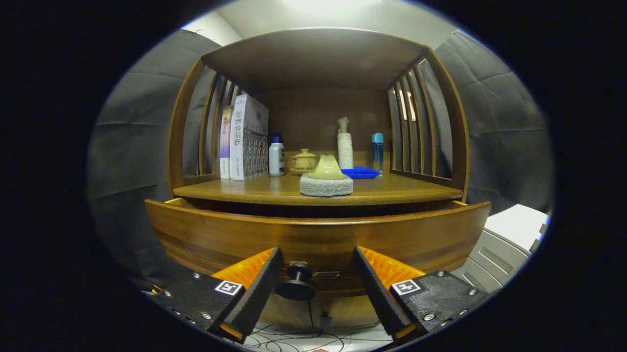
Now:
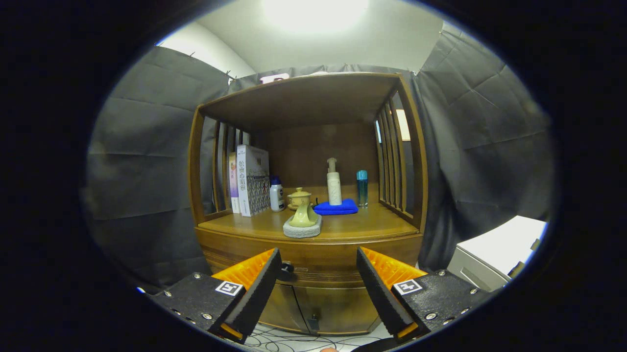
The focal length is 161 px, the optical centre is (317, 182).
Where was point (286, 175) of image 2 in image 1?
[287, 138]
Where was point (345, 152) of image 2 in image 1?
[354, 118]
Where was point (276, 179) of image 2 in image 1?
[278, 136]
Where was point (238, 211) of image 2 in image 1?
[228, 175]
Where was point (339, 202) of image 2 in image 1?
[351, 167]
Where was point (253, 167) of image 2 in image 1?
[251, 121]
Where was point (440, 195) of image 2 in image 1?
hidden
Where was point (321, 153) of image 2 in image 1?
[328, 117]
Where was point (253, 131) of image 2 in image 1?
[253, 91]
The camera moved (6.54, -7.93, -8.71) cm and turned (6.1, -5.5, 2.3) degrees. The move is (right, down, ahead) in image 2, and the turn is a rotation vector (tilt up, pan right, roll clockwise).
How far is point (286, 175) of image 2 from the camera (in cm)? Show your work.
Same point in image 1: (287, 138)
Lens distortion: too large to triangulate
Depth by eye ≈ 63.9 cm
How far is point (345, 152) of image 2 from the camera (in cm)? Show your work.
Same point in image 1: (354, 118)
Lens distortion: too large to triangulate
Depth by eye ≈ 61.0 cm
